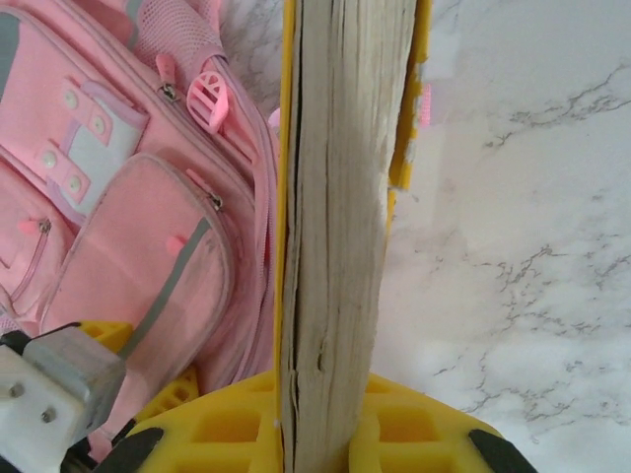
Q: How far is the spot at <609, 420> from me, looking through this camera?
(a) 57.3 centimetres
(b) 19.4 centimetres
(c) 27.8 centimetres
(d) 39.9 centimetres
A: (b) 19.4 centimetres
Q: Let me know the depth of the spot at <608, 288>.
(a) 32.2 centimetres
(b) 19.7 centimetres
A: (b) 19.7 centimetres
Q: what is distance of the spot at <287, 301> to the camera
(a) 6.1 centimetres
(b) 4.2 centimetres
(c) 8.9 centimetres
(d) 13.1 centimetres
A: (a) 6.1 centimetres
